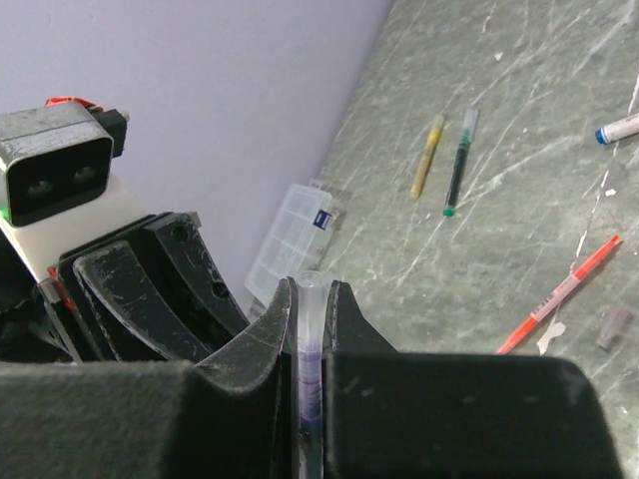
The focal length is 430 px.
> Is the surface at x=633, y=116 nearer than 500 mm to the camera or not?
Yes.
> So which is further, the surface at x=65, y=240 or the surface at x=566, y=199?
The surface at x=566, y=199.
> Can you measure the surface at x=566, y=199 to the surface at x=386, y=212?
247 mm.
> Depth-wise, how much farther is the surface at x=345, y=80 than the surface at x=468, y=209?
350 mm.
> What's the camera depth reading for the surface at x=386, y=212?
594 mm.
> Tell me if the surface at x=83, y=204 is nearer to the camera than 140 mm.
No.
